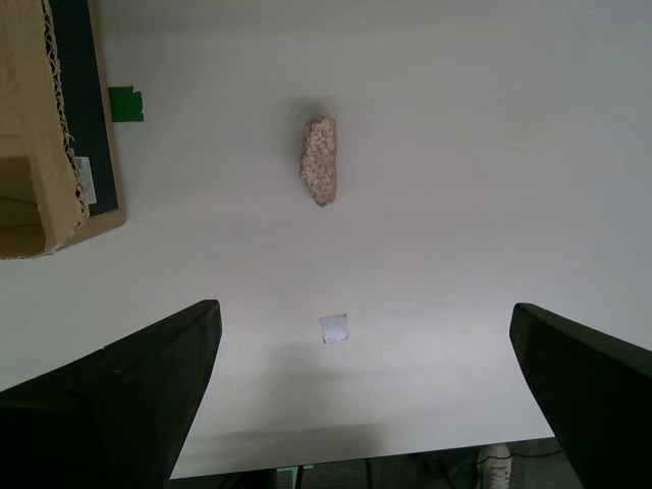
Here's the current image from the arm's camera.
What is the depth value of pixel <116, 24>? 28.9 cm
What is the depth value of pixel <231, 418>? 35.7 cm
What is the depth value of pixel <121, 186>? 30.9 cm
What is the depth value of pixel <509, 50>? 32.7 cm
